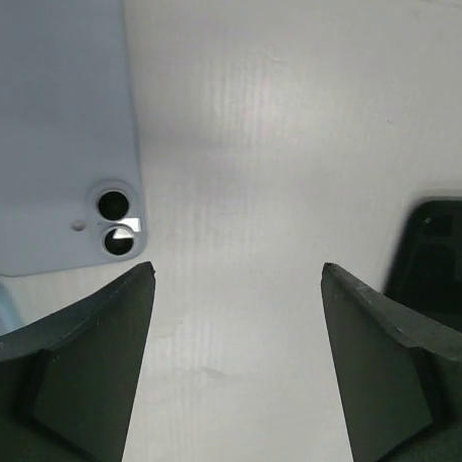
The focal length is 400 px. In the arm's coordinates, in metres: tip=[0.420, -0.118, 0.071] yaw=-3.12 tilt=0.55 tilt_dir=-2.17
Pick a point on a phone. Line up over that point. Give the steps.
Phone: pixel (21, 59)
Where the gripper would land: (200, 213)
Error right in the image ~ -0.064 m
Error up in the image ~ 0.072 m
Image right, in the arm's axes = (cos(yaw), sin(yaw)) = (cos(-3.12), sin(-3.12)) = (-1.000, -0.022)
Image up, in the arm's axes = (-sin(yaw), cos(yaw)) = (0.022, -1.000)
Move = error right * image right + error up * image up = -0.064 * (-1.000, -0.022) + 0.072 * (0.022, -1.000) = (0.066, -0.071) m
Goal = tip + move = (0.420, -0.118) + (0.066, -0.071) = (0.486, -0.189) m
Distance to move = sqrt(0.066**2 + (-0.071)**2) = 0.097 m
Lined up to begin with (within 0.02 m)? 0.097 >= 0.02, so no
